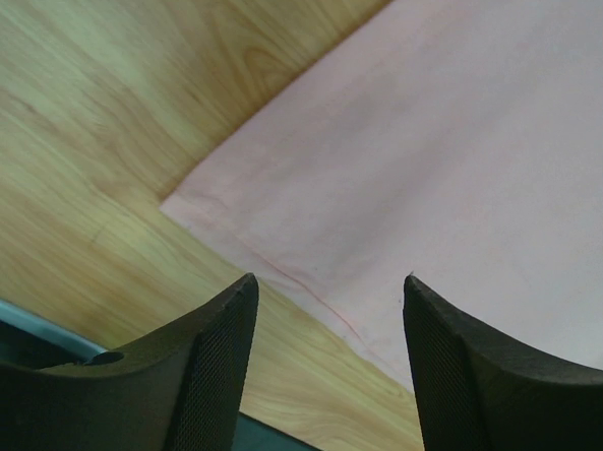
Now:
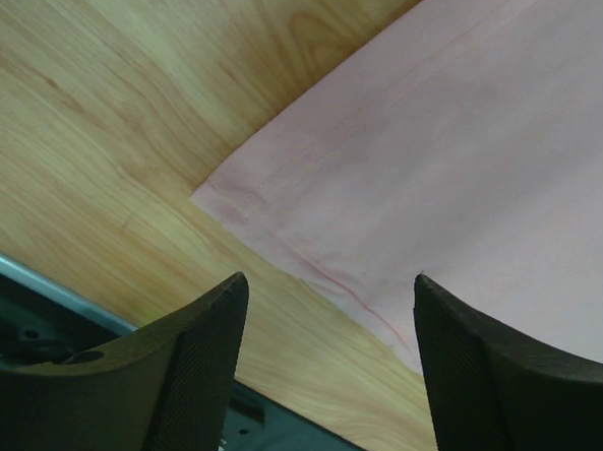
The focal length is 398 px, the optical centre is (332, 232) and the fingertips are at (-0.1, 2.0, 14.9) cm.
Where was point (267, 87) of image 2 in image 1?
[227, 108]
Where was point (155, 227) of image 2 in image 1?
[123, 239]
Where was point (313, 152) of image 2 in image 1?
[268, 161]
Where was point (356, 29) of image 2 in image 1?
[297, 60]
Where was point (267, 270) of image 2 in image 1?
[229, 273]
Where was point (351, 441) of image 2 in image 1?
[315, 445]
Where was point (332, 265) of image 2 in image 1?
[288, 263]
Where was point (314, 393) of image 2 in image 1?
[277, 397]
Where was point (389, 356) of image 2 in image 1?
[343, 348]
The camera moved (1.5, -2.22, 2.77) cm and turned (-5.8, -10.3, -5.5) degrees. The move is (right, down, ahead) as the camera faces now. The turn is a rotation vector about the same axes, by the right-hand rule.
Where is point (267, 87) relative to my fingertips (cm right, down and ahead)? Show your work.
Match in image 1: (227, 108)
Lens distortion: small
Without the rotation = (227, 108) rotated by (5.8, 10.3, 5.5) degrees = (313, 60)
Shift in x = 313 − 267 = 46 px
Pixels from centre = 313 − 332 = -19 px
Depth = (focal length × move right − pixels from centre × move ahead) ÷ shift = (398 × 1.5 − (-19) × 2.77) ÷ 46 = (597 − (-52.63)) ÷ 46 = 649.63 ÷ 46 = 14.1 cm
Right of the camera = (x − centre x) × depth ÷ focal length = (267 − 332) × 14.1 ÷ 398 = -2.3 cm
Down from the camera = (y − centre y) × depth ÷ focal length = (87 − 232) × 14.1 ÷ 398 = -5.1 cm
Offset = (right, down, depth) − fingertips = (-2.3, -5.1, 14.1) − (-0.1, 2.0, 14.9) = (-2.2, -7.1, -0.8) cm
Is that point where the fingertips would close? no
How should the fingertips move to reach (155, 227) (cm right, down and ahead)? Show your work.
Match in image 1: (123, 239)
Lens distortion: small
Without the rotation = (123, 239) rotated by (5.8, 10.3, 5.5) degrees = (208, 184)
Shift in x = 208 − 155 = 53 px
Pixels from centre = 208 − 332 = -124 px
Depth = (focal length × move right − pixels from centre × move ahead) ÷ shift = (398 × 1.5 − (-124) × 2.77) ÷ 53 = (597 − (-343.48)) ÷ 53 = 940.48 ÷ 53 = 17.7 cm
Right of the camera = (x − centre x) × depth ÷ focal length = (155 − 332) × 17.7 ÷ 398 = -7.9 cm
Down from the camera = (y − centre y) × depth ÷ focal length = (227 − 232) × 17.7 ÷ 398 = -0.2 cm
Offset = (right, down, depth) − fingertips = (-7.9, -0.2, 17.7) − (-0.1, 2.0, 14.9) = (-7.8, -2.2, 2.8) cm
Is that point where the fingertips would close? no
